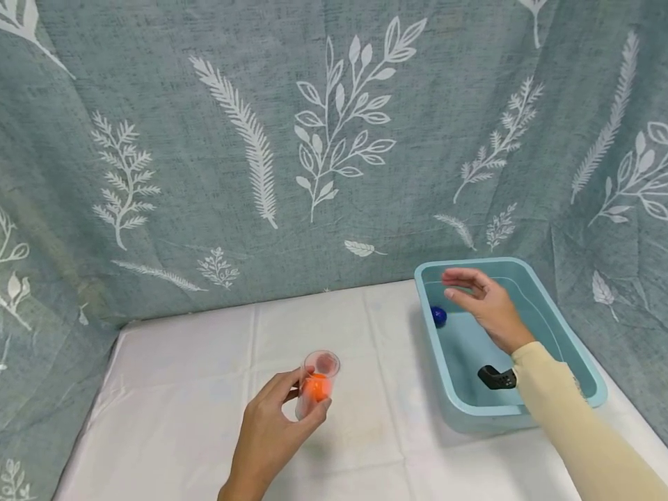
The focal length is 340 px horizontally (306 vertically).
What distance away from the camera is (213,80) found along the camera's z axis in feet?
1.504

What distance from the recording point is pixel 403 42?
46.7 centimetres

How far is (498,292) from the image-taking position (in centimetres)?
50.7

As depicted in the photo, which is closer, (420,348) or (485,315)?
(485,315)

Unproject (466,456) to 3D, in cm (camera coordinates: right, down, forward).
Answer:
(22.1, 38.0, 55.9)

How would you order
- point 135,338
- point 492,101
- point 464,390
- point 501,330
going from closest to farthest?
point 501,330 < point 492,101 < point 464,390 < point 135,338

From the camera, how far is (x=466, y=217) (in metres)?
0.728

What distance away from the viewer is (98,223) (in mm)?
592

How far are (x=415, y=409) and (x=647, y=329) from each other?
444 mm

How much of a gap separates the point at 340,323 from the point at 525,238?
1.655 ft

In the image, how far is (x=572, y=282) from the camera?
0.707m

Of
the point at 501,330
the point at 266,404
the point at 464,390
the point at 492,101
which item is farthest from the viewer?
the point at 464,390

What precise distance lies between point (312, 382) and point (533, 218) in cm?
64.0

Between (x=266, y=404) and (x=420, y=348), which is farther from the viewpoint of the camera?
(x=420, y=348)

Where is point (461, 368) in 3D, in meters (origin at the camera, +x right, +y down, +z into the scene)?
(0.257, 0.263, 0.678)

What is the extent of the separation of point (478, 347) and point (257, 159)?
59.3 cm

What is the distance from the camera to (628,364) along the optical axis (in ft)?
1.993

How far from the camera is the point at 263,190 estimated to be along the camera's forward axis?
23.16 inches

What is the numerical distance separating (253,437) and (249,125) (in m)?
0.451

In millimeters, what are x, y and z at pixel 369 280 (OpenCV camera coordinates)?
(88, 82, 847)

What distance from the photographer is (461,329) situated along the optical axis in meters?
0.738

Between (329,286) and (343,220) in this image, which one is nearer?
(343,220)

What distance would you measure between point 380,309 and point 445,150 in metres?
0.425
